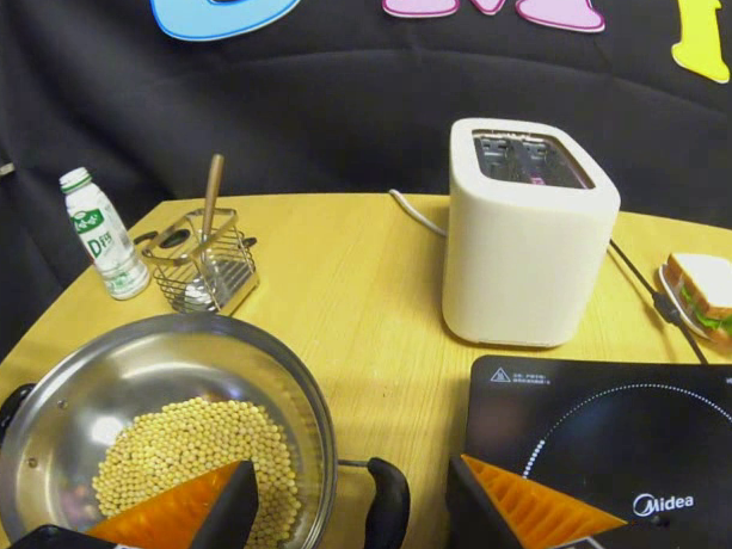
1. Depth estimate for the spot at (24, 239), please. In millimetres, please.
I'd say 657 millimetres.
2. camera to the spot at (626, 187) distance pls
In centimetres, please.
The depth is 62.1 centimetres.
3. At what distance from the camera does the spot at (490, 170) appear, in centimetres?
28.5 centimetres, roughly.
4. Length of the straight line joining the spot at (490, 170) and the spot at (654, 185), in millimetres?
Roughly 593 millimetres.
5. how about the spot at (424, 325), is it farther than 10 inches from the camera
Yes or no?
yes
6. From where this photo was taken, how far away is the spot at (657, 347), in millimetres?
Estimated at 298 millimetres.
